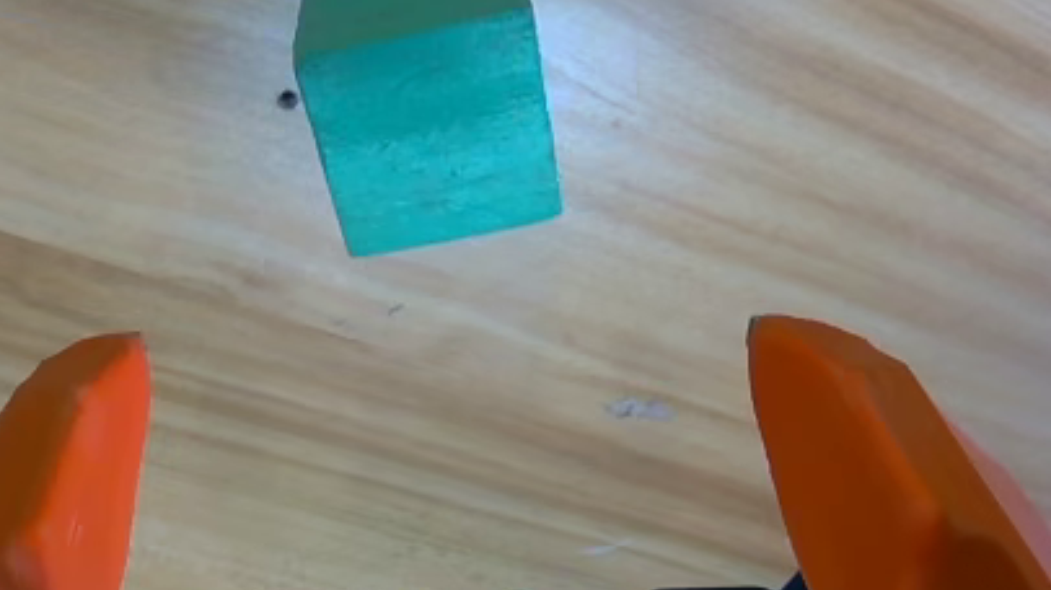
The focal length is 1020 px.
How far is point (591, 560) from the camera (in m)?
0.299
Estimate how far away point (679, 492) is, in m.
0.283
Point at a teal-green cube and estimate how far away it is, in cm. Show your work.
Pixel: (420, 71)
Endpoints: (312, 124), (541, 78)
Apparent size = √((541 − 312)² + (124 − 78)²) = 234 px
Physical size ≈ 3.9 cm
Distance from the camera = focal length × physical size / apparent size = 1020 × 3.9 / 234 = 17.0 cm
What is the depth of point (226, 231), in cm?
23.3
